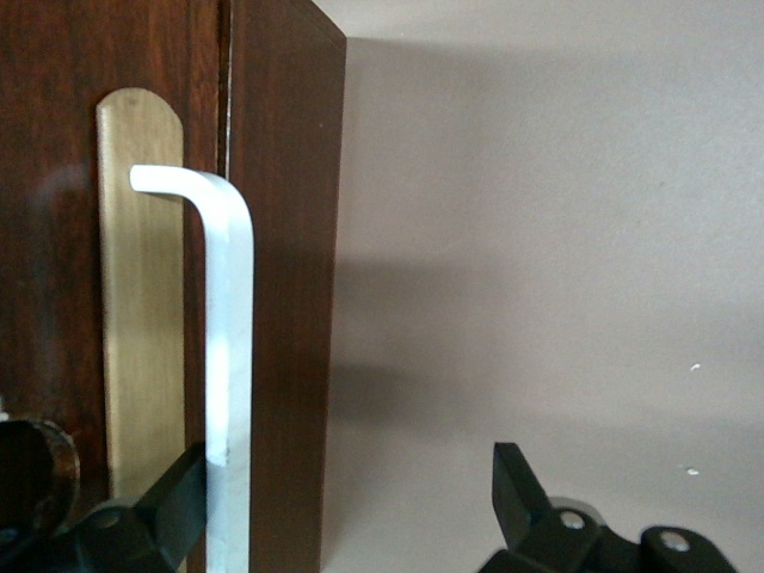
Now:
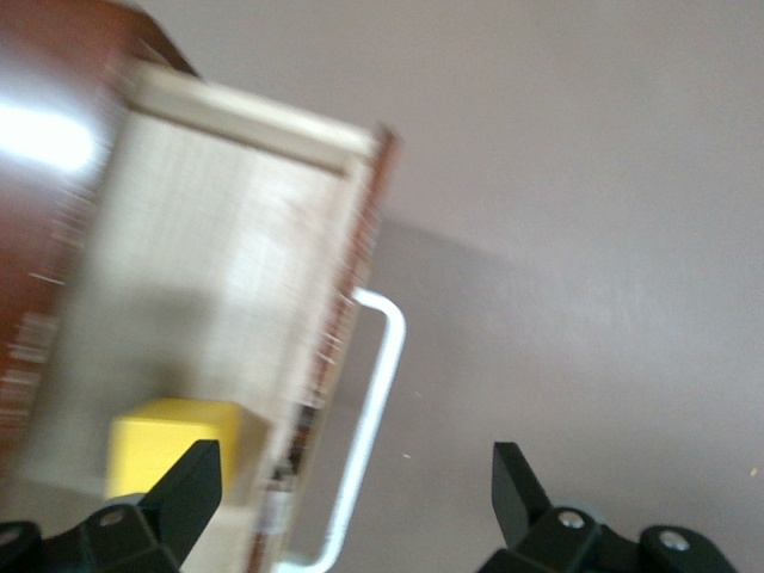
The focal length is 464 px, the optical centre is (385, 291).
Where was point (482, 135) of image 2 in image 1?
out of view
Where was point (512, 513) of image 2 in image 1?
on the gripper
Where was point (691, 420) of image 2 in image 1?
out of view
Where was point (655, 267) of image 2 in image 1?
out of view
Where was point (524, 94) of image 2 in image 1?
out of view
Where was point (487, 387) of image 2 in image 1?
out of view
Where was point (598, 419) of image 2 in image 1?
out of view
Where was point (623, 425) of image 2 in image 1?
out of view
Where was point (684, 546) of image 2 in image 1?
on the gripper
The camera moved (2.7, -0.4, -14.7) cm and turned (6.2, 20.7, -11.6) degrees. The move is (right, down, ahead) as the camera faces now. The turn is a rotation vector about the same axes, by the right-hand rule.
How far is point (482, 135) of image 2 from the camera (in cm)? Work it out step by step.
In image 1: out of view, so can't triangulate
Depth by eye ≈ 41.1 cm
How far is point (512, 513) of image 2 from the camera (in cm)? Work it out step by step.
In image 1: it moves with the camera, so can't triangulate
Depth by eye ≈ 12.5 cm
